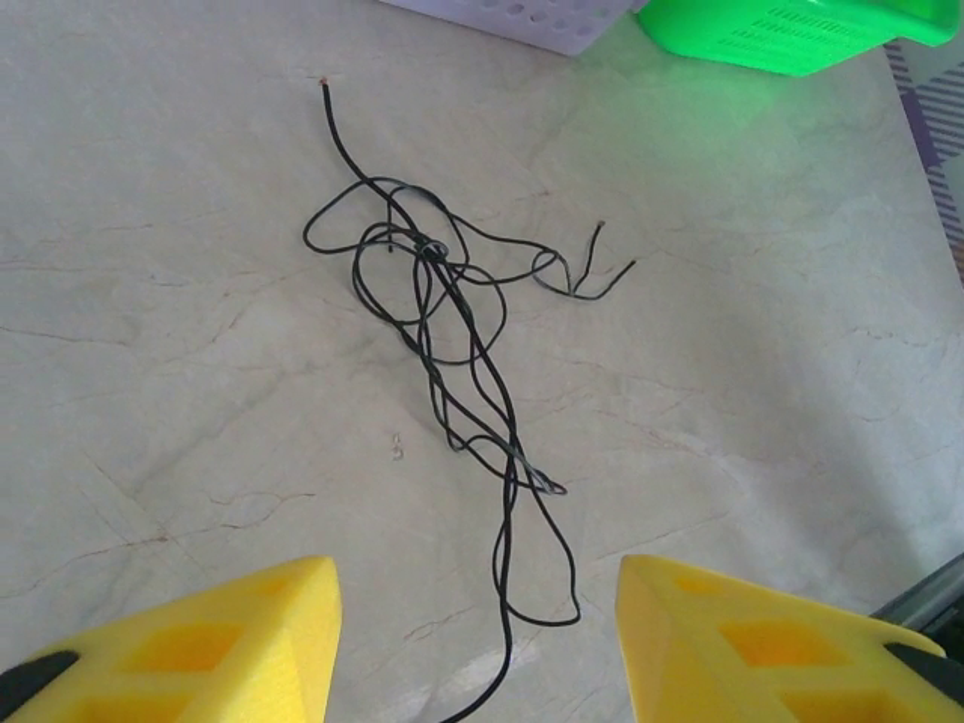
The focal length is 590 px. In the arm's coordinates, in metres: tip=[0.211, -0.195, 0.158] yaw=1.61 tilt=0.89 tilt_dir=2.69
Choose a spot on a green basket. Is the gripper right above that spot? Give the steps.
Green basket: at (780, 36)
Going straight down, the gripper lands at: (274, 564)
Offset right in the picture ≈ 0.265 m
Offset up in the picture ≈ 0.312 m
Picture right, in the arm's axes = (cos(yaw), sin(yaw)) = (cos(1.61), sin(1.61)) = (-0.039, 0.999)
Picture up, in the arm's axes = (-sin(yaw), cos(yaw)) = (-0.999, -0.039)
Move = offset right × picture right + offset up × picture up = 0.265 × (-0.039, 0.999) + 0.312 × (-0.999, -0.039) = (-0.322, 0.253) m
New position = tip + move = (0.211, -0.195) + (-0.322, 0.253) = (-0.111, 0.058) m
Length of the move = √((-0.322)² + 0.253²) = 0.410 m
Lined up (within 0.02 m)? 0.410 ≥ 0.02, so no
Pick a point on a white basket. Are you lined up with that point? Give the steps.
White basket: at (564, 26)
Going straight down, the gripper lands at: (274, 564)
Offset right in the picture ≈ 0.117 m
Offset up in the picture ≈ 0.271 m
Picture right, in the arm's axes = (cos(yaw), sin(yaw)) = (cos(1.61), sin(1.61)) = (-0.039, 0.999)
Picture up, in the arm's axes = (-sin(yaw), cos(yaw)) = (-0.999, -0.039)
Move = offset right × picture right + offset up × picture up = 0.117 × (-0.039, 0.999) + 0.271 × (-0.999, -0.039) = (-0.275, 0.106) m
New position = tip + move = (0.211, -0.195) + (-0.275, 0.106) = (-0.064, -0.089) m
Length of the move = √((-0.275)² + 0.106²) = 0.295 m
Lined up (within 0.02 m)? 0.295 ≥ 0.02, so no
